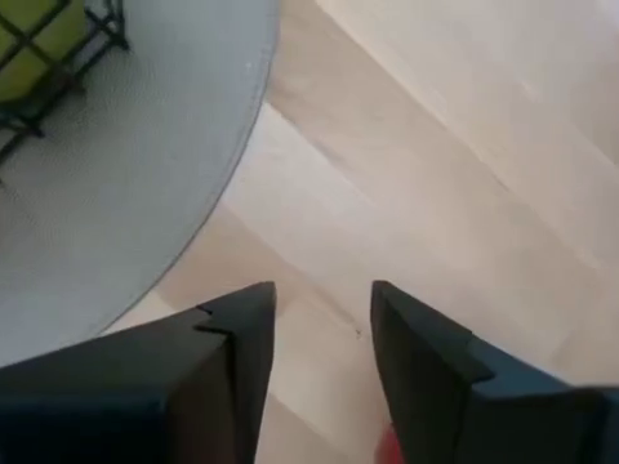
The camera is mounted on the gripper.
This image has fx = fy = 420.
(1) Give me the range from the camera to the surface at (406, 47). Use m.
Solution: The depth of the surface at (406, 47) is 0.182 m.
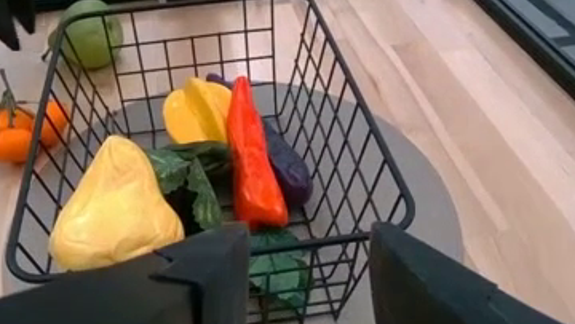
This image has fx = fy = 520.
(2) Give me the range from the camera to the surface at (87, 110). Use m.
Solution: The depth of the surface at (87, 110) is 0.525 m.
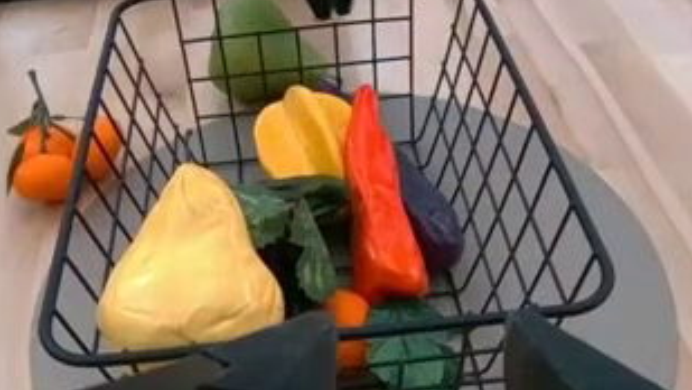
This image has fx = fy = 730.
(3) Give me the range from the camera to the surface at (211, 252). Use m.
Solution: The depth of the surface at (211, 252) is 0.292 m.
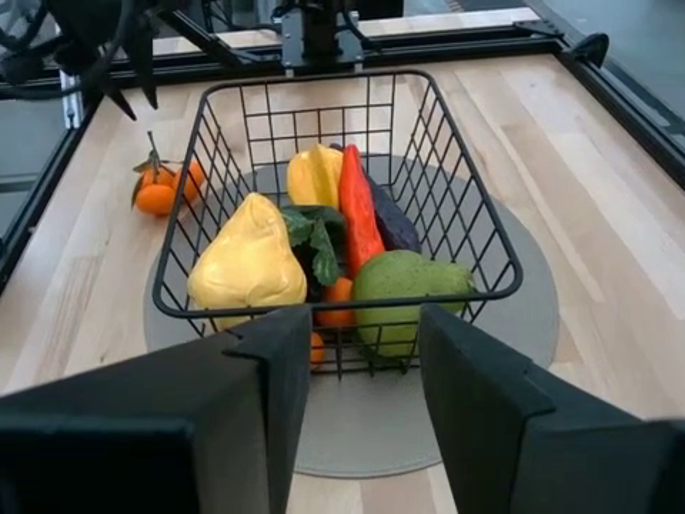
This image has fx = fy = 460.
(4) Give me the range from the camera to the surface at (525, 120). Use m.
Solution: The depth of the surface at (525, 120) is 0.626 m.
